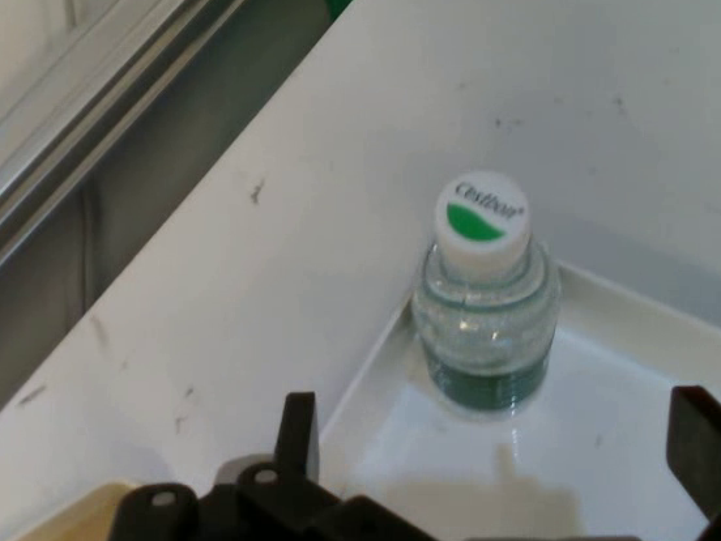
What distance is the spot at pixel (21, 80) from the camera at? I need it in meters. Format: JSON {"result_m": 0.591}
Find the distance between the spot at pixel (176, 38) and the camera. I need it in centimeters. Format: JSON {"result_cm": 61.2}
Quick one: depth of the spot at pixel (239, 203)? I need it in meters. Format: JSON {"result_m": 0.497}
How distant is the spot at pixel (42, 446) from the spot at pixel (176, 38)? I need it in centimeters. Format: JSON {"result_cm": 32.6}
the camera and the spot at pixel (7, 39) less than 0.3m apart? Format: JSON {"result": false}
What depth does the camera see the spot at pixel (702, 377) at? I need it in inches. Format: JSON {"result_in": 15.6}
